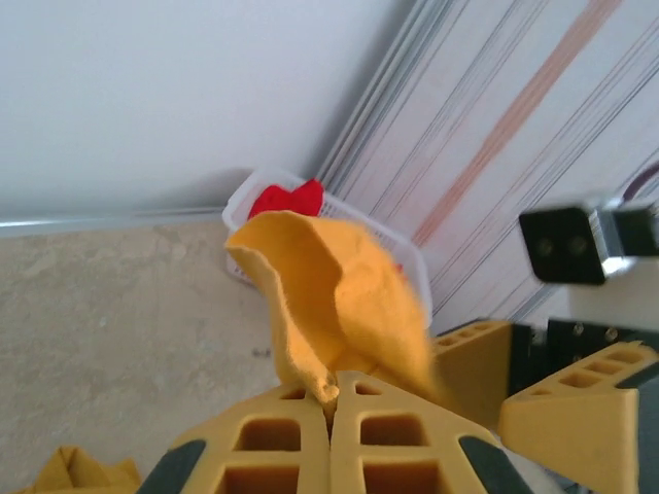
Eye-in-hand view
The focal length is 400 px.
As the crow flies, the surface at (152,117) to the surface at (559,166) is 64.5 centimeters.
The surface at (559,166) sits 64.0 centimeters from the camera.
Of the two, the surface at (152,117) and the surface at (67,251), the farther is the surface at (152,117).
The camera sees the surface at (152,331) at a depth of 48.0 centimeters.
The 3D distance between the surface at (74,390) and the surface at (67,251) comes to 19.8 centimeters.
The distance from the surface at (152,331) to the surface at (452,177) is 56.9 centimeters.
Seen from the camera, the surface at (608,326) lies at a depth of 18.3 centimeters.
